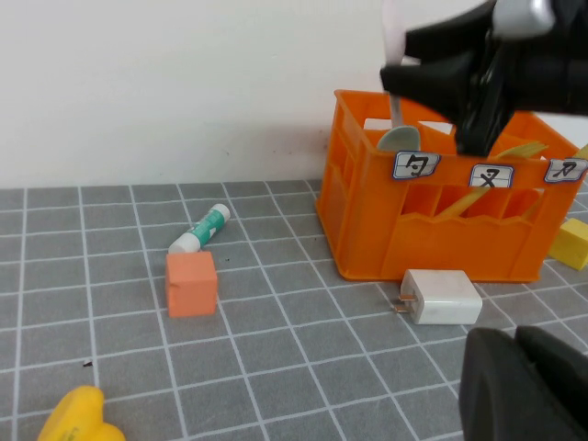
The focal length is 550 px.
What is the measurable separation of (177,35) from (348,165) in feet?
0.706

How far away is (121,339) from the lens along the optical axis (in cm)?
42.2

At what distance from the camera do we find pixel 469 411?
10.7 cm

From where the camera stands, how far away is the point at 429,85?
362 millimetres

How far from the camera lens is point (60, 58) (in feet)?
1.744

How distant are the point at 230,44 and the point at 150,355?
32.5 centimetres

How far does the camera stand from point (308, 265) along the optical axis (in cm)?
52.9

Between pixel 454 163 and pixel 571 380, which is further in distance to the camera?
pixel 454 163

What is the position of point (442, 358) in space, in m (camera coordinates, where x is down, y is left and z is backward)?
(0.103, -0.119, -0.439)

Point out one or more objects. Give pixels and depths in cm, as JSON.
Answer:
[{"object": "cutlery holder", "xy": [367, 230], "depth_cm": 48.3}, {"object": "mint-green spoon", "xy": [400, 137], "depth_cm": 44.6}]

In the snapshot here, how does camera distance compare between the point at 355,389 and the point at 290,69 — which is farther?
the point at 290,69

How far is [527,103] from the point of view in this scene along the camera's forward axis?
0.344 meters

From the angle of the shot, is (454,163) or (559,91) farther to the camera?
(454,163)

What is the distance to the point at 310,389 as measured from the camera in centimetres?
40.0

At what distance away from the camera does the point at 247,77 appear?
0.592 meters

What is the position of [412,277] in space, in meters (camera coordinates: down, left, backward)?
(0.043, -0.105, -0.484)

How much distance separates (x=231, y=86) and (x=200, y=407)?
34.8 cm

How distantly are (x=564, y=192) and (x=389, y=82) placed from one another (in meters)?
0.203
